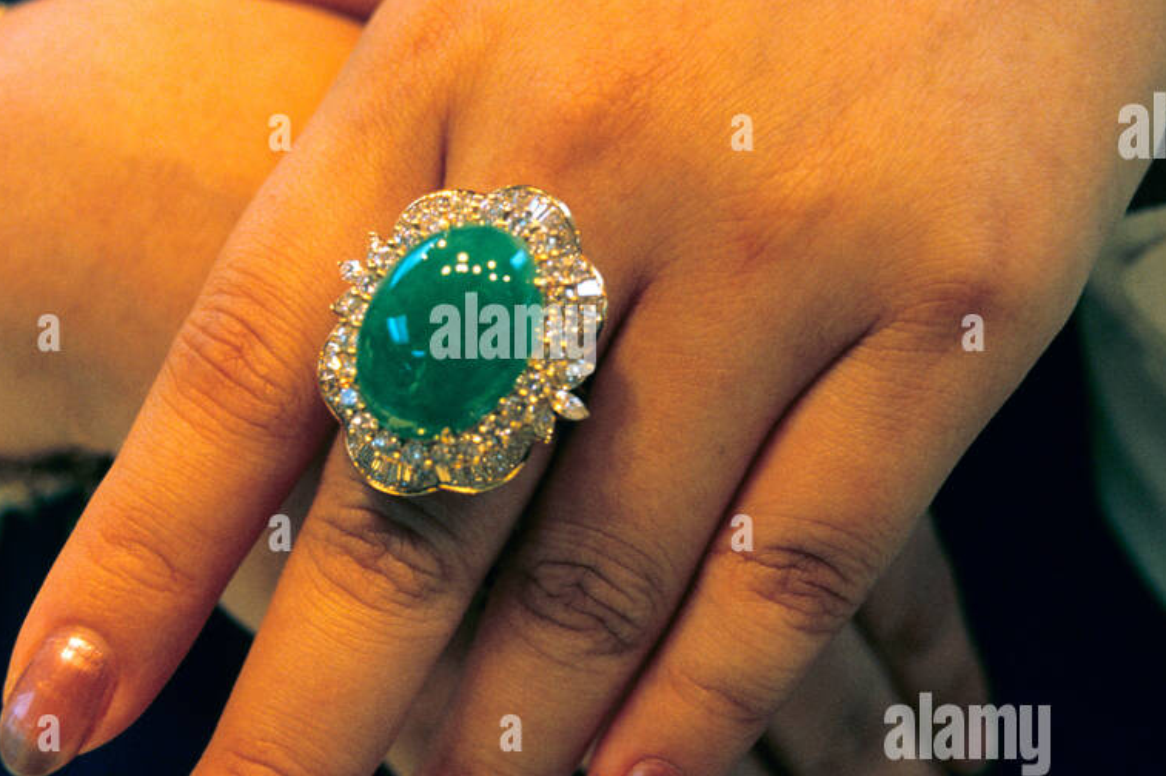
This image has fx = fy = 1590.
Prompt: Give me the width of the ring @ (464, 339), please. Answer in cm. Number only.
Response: 3.2

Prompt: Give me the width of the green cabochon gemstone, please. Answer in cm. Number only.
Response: 2.1

